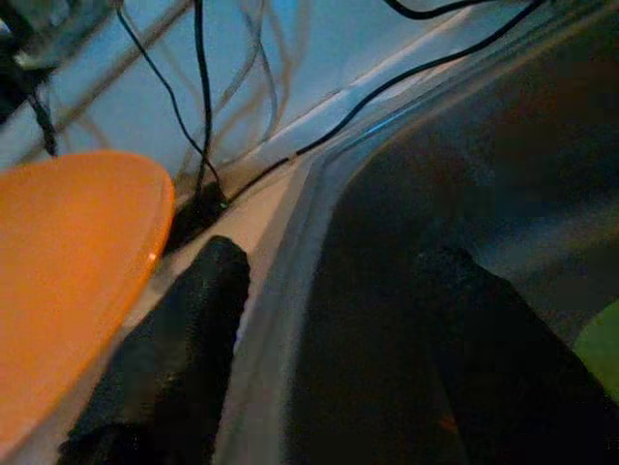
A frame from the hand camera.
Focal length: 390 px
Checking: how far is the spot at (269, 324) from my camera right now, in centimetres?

Approx. 17.8cm.

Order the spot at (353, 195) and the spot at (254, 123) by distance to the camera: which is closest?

The spot at (353, 195).

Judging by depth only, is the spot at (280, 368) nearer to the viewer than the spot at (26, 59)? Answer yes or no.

Yes.

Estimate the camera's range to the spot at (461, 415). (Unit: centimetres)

Approx. 7.6cm.

